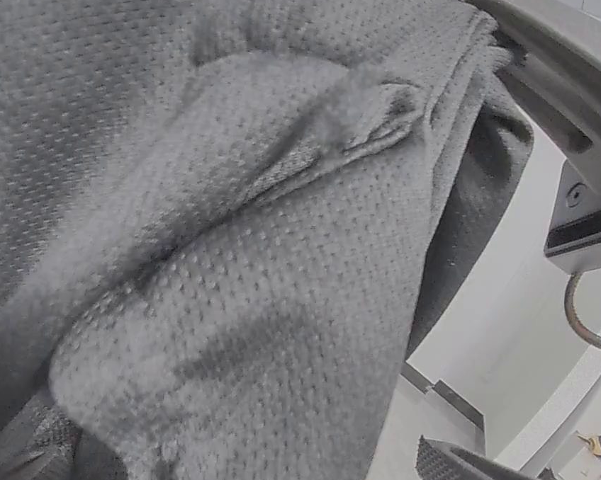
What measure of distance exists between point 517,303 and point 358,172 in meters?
2.697

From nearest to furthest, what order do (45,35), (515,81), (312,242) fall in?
(45,35) < (312,242) < (515,81)

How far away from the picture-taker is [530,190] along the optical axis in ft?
7.486

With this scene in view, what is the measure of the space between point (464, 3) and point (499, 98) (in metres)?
0.024

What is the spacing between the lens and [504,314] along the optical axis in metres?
2.320

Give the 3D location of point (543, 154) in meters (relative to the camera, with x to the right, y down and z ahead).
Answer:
(1.634, -0.572, 2.262)

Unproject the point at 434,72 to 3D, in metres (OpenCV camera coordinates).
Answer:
(0.028, -0.033, 0.070)

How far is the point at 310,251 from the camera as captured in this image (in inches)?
2.43

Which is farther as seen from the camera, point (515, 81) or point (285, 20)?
point (515, 81)

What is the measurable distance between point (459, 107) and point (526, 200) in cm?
265.2

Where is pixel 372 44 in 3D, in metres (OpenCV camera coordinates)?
(0.014, -0.035, 0.063)

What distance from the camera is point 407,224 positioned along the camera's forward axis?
0.224ft

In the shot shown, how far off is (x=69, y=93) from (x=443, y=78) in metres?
0.069

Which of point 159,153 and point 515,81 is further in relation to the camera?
point 515,81

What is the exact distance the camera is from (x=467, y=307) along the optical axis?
2345 mm

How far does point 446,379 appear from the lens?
238.3cm

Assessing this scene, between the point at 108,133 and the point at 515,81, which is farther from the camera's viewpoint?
the point at 515,81

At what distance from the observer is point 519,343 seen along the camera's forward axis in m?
2.300

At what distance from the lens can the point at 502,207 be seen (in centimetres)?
9.6

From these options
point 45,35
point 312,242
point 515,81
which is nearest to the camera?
point 45,35

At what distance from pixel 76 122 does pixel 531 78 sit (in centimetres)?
11.3

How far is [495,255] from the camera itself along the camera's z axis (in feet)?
7.600

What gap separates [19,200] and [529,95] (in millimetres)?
130
